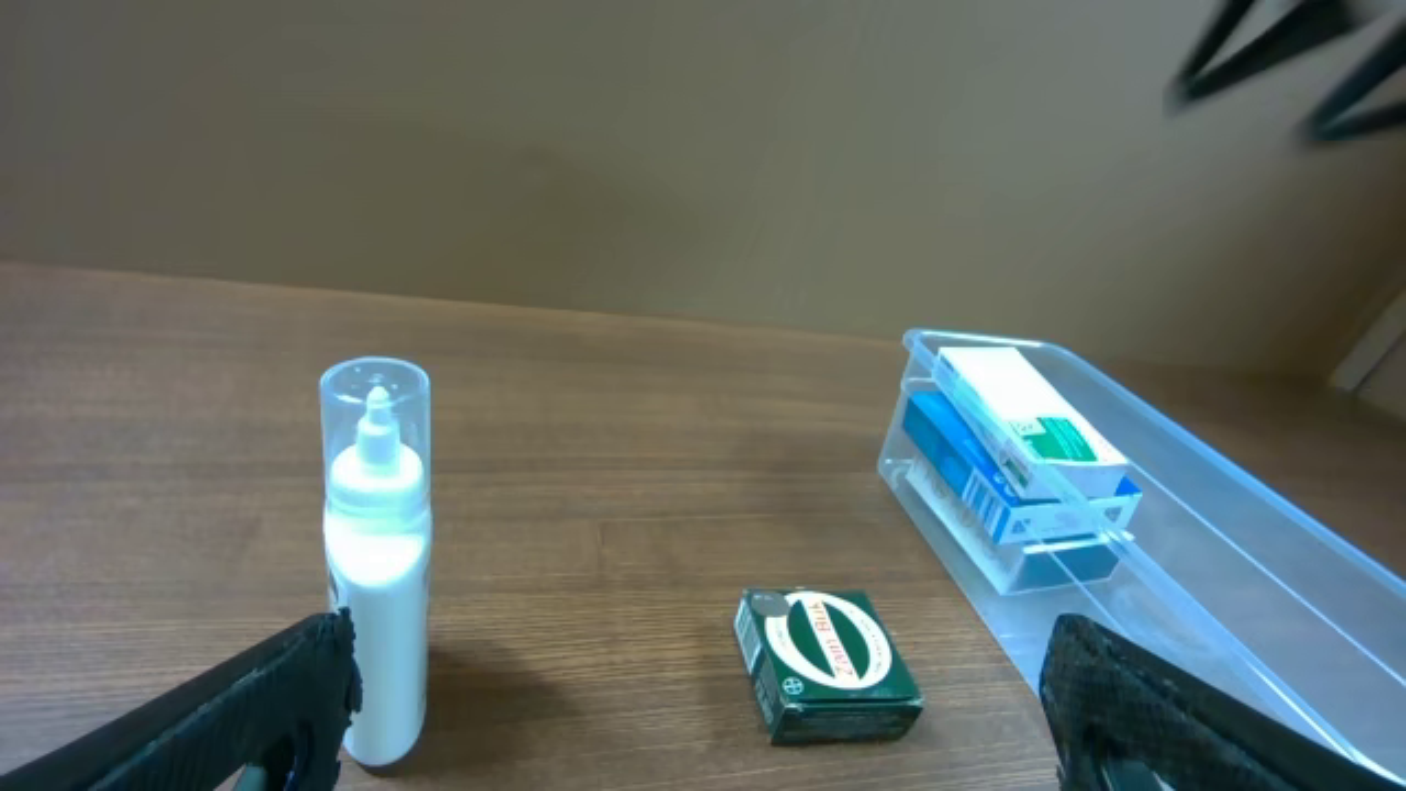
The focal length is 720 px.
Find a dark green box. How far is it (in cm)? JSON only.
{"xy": [831, 682], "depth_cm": 28.6}
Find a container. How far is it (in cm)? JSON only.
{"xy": [1233, 585], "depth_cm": 36.9}
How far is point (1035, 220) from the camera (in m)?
0.671
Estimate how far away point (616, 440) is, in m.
0.458
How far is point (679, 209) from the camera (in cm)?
59.2
